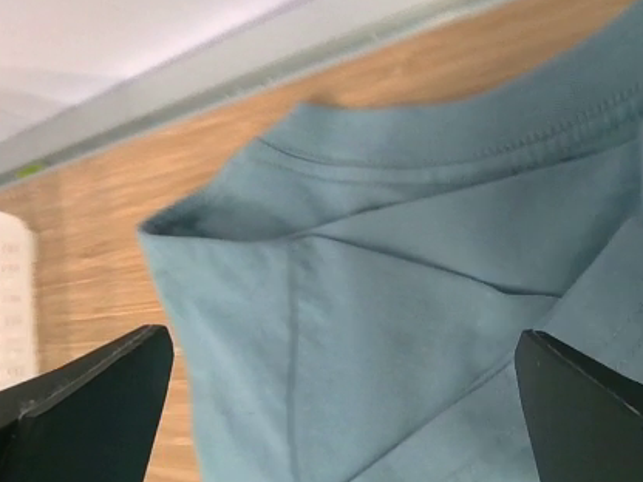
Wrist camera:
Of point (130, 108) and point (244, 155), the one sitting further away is point (130, 108).
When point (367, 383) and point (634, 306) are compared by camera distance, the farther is point (367, 383).
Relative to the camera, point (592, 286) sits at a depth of 17 cm.
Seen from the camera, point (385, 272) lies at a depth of 21 cm.
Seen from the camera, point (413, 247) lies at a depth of 21 cm.
